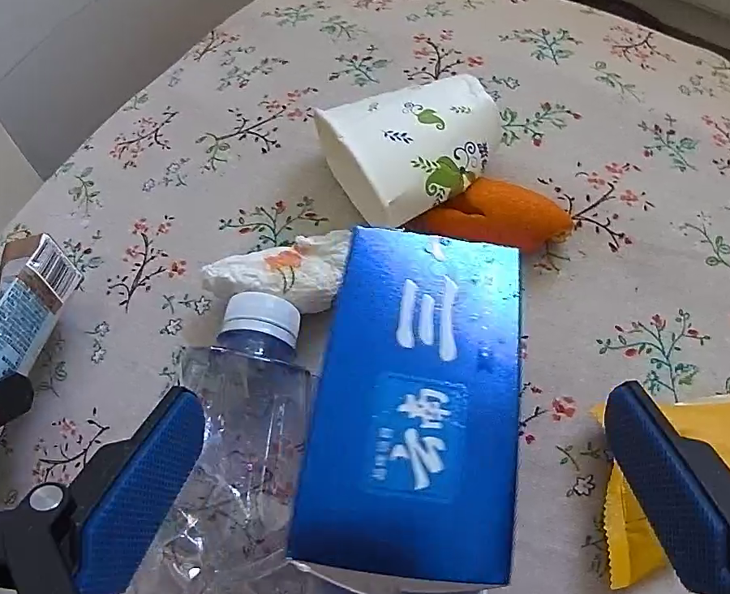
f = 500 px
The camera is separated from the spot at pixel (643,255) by 22cm.
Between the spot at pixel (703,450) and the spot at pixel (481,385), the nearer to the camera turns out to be the spot at pixel (703,450).
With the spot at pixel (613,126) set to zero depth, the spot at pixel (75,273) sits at -4cm.
